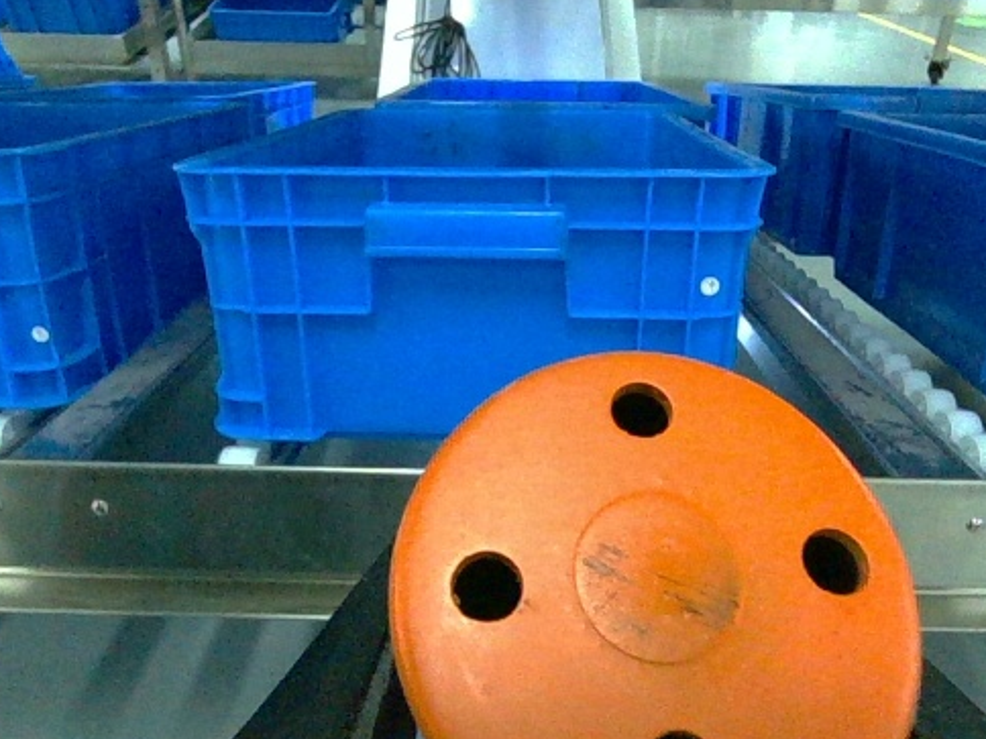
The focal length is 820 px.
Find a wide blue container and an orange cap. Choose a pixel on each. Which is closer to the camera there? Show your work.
Wide blue container: pixel (412, 253), depth ~ 41.6 cm
Orange cap: pixel (656, 630), depth ~ 6.4 cm
Compare the depths: 6.4 < 41.6
Answer: orange cap
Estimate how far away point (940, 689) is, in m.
0.07
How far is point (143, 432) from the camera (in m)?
0.49
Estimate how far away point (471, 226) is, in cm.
41.3
